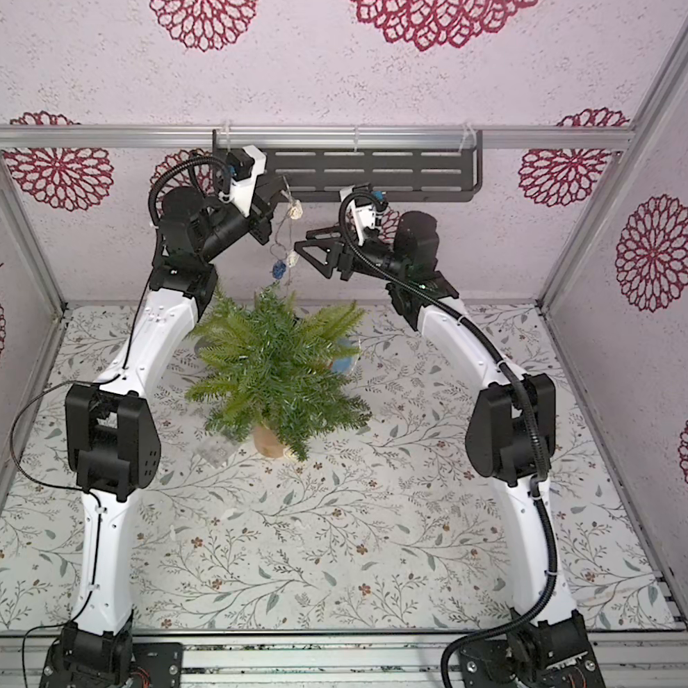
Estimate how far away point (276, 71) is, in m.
0.870
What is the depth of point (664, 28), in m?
0.827
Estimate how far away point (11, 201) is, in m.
1.027
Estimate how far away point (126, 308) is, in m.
1.239
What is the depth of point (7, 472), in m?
1.002
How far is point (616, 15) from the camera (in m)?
0.816
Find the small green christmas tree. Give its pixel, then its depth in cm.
(272, 376), 75.1 cm
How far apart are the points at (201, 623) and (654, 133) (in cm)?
114.0
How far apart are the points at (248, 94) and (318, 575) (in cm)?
82.6
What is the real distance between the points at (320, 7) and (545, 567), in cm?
86.6
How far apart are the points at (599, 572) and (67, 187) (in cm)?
119.3
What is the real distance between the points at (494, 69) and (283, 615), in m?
0.961
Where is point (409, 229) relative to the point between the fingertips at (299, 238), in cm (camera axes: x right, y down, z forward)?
15.7, 1.4, -12.0
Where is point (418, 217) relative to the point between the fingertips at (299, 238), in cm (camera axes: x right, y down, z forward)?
17.4, -0.8, -10.5
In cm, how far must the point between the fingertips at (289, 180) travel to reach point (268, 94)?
21.3
